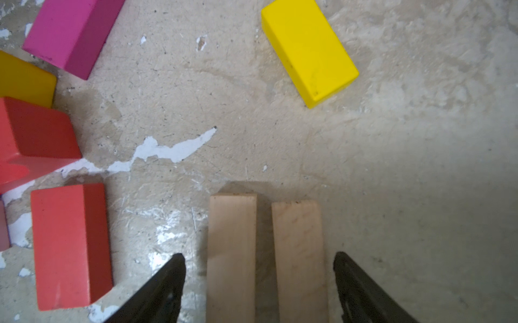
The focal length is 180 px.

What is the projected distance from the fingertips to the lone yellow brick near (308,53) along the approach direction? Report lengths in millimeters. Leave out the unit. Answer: 51
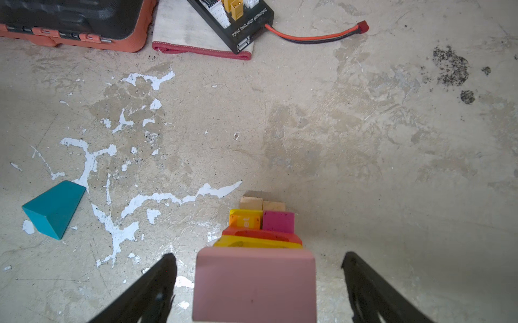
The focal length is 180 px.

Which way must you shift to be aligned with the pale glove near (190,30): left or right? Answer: left
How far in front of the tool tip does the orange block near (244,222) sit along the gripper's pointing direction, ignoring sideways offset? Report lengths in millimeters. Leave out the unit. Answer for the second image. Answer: 63
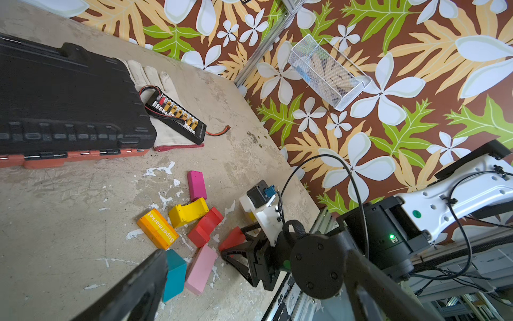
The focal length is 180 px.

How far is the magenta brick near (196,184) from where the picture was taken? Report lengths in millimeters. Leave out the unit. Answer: 365
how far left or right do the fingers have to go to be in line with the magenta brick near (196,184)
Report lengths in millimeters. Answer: left by 116
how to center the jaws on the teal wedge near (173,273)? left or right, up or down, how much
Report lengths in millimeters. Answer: left by 110 and down by 151
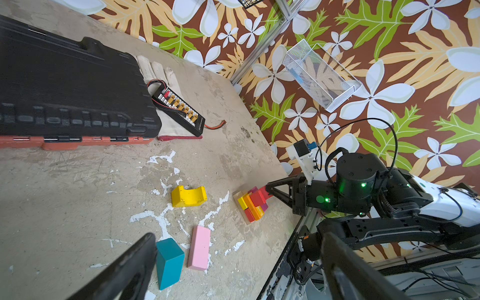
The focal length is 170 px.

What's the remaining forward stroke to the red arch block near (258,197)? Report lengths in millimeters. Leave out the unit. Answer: 244
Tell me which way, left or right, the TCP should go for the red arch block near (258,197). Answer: right
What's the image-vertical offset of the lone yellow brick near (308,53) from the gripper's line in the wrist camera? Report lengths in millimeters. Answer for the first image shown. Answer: up by 92
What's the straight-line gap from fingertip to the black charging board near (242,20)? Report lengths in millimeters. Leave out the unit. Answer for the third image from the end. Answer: 250
